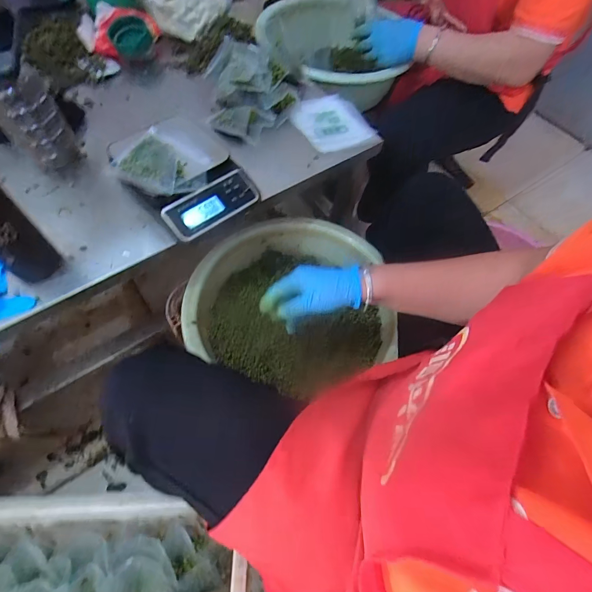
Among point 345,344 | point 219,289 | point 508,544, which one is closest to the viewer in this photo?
point 508,544

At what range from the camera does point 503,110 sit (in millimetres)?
890

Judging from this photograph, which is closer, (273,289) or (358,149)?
(273,289)

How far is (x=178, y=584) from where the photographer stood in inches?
16.60

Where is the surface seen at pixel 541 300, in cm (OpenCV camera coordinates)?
(17.7, 0.3, 24.8)

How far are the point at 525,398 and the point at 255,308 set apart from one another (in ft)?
1.58

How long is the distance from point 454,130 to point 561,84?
61.0 centimetres

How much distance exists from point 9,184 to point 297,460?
1.942ft

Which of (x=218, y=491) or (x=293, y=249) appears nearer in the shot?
(x=218, y=491)

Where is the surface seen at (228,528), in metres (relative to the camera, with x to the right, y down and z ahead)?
(-0.069, 0.235, 0.347)

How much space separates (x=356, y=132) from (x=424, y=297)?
1.257 ft

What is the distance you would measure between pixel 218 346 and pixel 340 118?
19.20 inches

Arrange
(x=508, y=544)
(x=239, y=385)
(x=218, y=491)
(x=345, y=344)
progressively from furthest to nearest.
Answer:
1. (x=345, y=344)
2. (x=239, y=385)
3. (x=218, y=491)
4. (x=508, y=544)

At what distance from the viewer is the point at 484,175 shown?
4.108ft

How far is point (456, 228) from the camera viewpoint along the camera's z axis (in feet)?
3.34

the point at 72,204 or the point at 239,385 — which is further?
the point at 72,204

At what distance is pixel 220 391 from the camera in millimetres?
430

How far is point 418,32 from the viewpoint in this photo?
0.71 m

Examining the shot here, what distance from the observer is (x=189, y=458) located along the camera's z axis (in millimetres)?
372

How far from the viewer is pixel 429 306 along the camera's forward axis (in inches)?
16.74

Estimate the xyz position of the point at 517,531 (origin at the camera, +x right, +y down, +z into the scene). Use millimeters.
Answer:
(99, 105, 153)

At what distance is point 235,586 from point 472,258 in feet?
1.56

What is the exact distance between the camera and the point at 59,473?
0.74 metres
